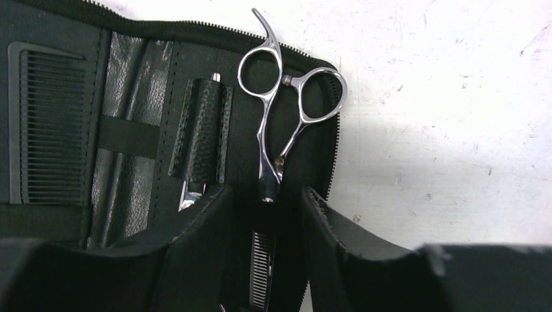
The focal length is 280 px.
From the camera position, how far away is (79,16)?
0.14m

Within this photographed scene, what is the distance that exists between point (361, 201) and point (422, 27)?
0.335ft

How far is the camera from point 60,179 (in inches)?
5.65

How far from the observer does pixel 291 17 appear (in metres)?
0.15

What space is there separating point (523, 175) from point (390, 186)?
0.256 feet

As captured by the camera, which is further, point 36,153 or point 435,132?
point 435,132

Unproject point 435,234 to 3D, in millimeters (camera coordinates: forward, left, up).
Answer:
(164, -95, -44)

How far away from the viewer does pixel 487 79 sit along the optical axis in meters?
0.16

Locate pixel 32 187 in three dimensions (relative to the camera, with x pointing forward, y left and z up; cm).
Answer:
(13.9, 12.0, -1.4)

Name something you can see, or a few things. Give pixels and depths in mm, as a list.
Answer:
- black comb (49,123): 140 mm
- black leather sleeve (198,130): 147 mm
- silver scissors (265,130): 145 mm
- open black zip case (130,78): 147 mm

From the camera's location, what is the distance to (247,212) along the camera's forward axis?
5.99 inches

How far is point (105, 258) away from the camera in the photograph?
0.143 feet

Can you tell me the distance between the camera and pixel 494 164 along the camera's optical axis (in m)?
0.16

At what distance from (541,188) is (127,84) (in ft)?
0.79

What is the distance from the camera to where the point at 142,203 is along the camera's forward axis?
15.2 cm

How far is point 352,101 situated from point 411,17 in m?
0.06
